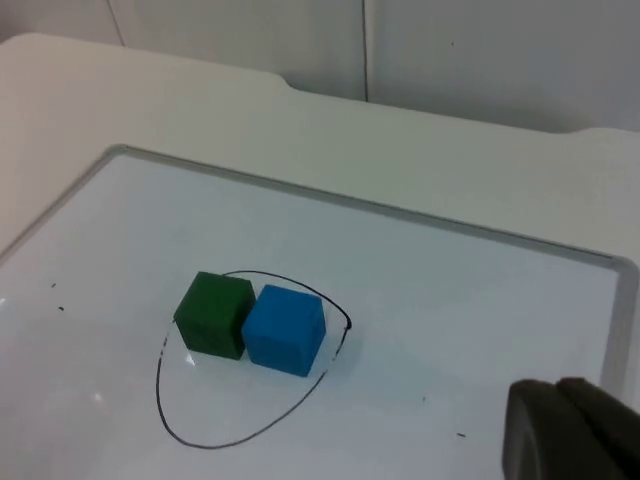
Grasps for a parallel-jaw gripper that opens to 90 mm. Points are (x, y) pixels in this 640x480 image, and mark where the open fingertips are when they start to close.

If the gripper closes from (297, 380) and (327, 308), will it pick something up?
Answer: Yes

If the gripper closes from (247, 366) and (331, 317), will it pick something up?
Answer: Yes

